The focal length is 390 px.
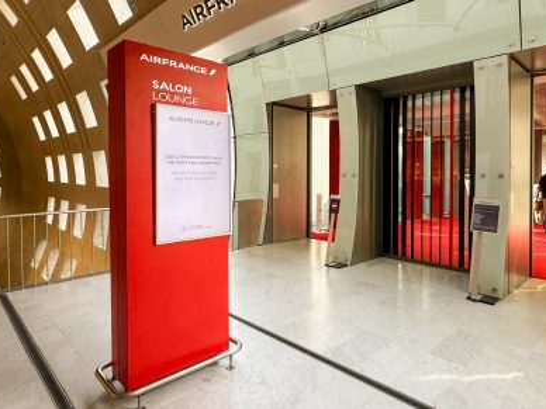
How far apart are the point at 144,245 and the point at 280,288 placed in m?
2.66

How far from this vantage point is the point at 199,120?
8.78 ft

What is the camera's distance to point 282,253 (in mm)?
6976

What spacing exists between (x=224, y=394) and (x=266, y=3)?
12.5 ft

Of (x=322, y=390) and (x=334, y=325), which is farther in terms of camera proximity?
(x=334, y=325)

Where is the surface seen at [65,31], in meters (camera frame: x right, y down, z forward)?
(-5.53, -4.67, 11.06)

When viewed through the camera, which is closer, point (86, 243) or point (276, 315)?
point (276, 315)

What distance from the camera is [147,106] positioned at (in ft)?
8.08

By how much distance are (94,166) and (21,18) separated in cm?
474

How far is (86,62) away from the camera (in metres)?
11.4

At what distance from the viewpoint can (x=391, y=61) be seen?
517 cm

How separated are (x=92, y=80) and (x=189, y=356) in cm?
1125

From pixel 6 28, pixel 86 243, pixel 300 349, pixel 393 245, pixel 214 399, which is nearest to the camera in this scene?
pixel 214 399

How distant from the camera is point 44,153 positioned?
2003 centimetres

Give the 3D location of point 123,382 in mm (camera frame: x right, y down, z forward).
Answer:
(-921, 1114, 2517)

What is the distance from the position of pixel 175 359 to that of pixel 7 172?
2905 cm

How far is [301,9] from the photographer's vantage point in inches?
157

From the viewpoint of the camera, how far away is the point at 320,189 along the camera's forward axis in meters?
10.8

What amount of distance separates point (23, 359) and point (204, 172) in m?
2.05

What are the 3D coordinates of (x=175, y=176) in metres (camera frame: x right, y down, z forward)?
(-0.62, -0.18, 2.57)

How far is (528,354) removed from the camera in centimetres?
289

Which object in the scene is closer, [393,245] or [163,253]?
[163,253]

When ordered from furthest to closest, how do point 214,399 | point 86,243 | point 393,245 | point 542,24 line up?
point 86,243
point 393,245
point 542,24
point 214,399
